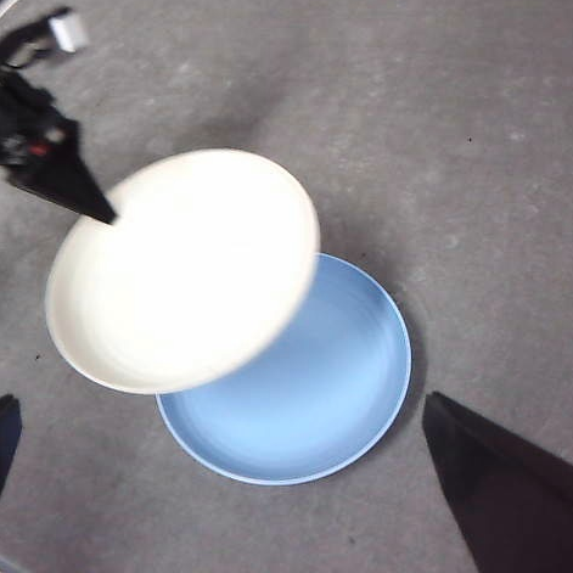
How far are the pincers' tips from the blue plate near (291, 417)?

306 millimeters

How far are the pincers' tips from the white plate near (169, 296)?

280 millimeters

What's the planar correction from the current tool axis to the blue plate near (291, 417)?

53 millimeters to the right, 176 millimeters down

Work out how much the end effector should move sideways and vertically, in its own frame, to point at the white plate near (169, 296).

38 millimeters to the left, 84 millimeters down

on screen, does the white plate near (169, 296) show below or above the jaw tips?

above

